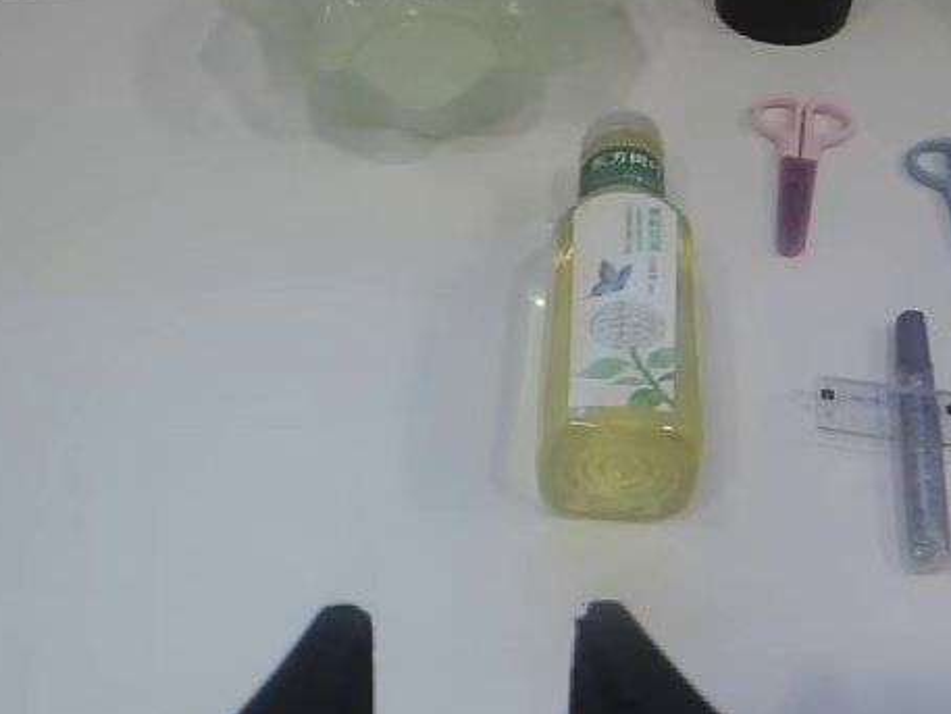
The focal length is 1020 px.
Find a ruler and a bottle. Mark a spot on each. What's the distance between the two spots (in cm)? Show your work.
Ruler: pixel (852, 406), depth ≈ 43.8 cm
Bottle: pixel (621, 438), depth ≈ 36.6 cm
Difference in the image plane ≈ 11.0 cm
Depth difference = 43.8 − 36.6 = 7.2 cm
Distance = √(difference in the image plane² + depth difference²) = √(11.0² + 7.2²) = 13.1 cm
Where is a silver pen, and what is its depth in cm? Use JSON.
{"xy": [920, 417], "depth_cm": 42.4}
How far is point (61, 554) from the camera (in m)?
0.400
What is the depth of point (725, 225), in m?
0.512
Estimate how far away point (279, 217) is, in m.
0.519
